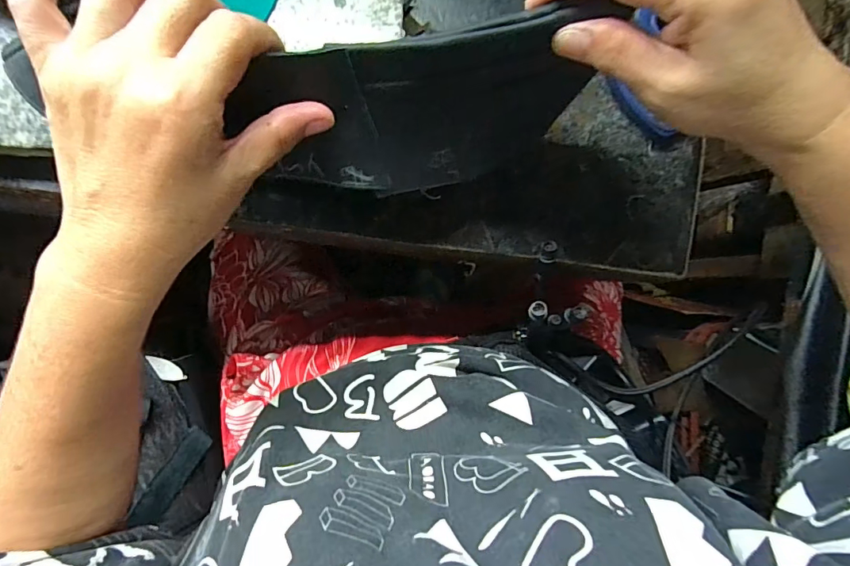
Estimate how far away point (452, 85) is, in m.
0.228
